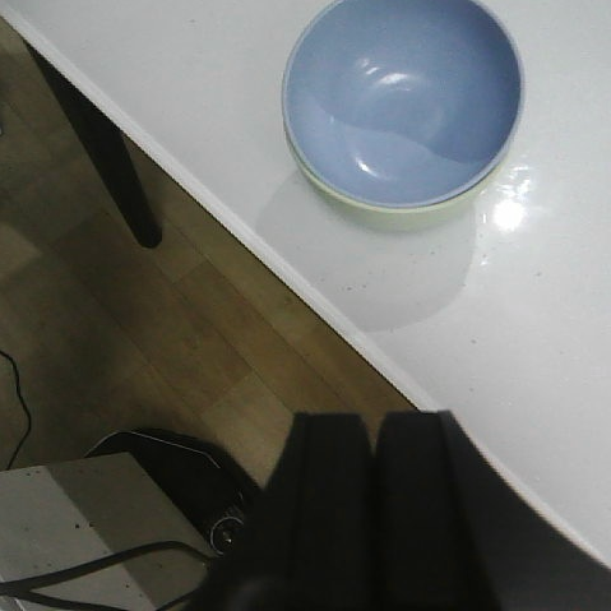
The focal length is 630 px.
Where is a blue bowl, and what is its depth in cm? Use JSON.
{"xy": [404, 87], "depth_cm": 40.8}
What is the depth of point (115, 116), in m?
0.445
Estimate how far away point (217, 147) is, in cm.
43.0
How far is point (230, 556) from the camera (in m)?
0.076
